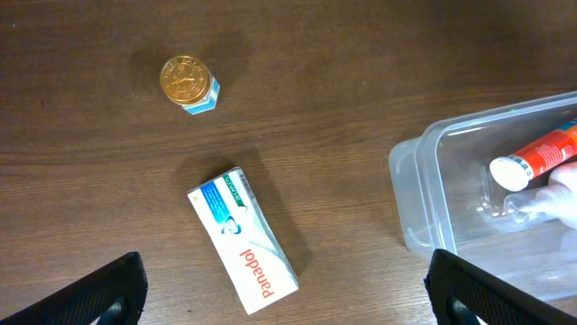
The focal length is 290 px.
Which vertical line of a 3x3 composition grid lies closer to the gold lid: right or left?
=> left
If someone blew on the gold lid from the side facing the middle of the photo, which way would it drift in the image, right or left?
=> left
